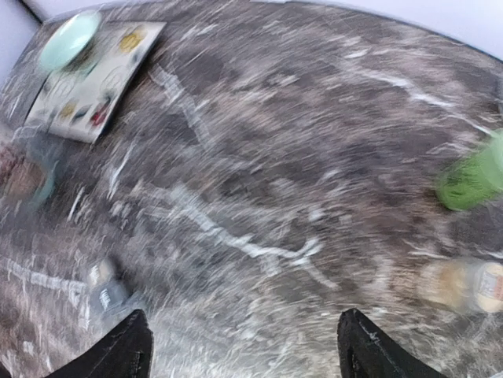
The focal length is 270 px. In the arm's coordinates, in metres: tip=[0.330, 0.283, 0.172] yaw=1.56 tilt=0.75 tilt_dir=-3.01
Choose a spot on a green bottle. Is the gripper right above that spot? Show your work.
Green bottle: pixel (472, 181)
Spot straight below the gripper: (267, 291)
Error right in the image ≈ 0.199 m
Error up in the image ≈ 0.082 m
Image right, in the arm's axes = (cos(yaw), sin(yaw)) = (cos(1.56), sin(1.56)) = (0.011, 1.000)
Image up, in the arm's axes = (-sin(yaw), cos(yaw)) = (-1.000, 0.011)
Move = error right × image right + error up × image up = 0.199 × (0.011, 1.000) + 0.082 × (-1.000, 0.011) = (-0.080, 0.200) m
Goal = tip + move = (0.330, 0.283) + (-0.080, 0.200) = (0.250, 0.483) m
Length of the move = √((-0.080)² + 0.200²) = 0.215 m
Lined up (within 0.02 m)? 0.215 ≥ 0.02, so no
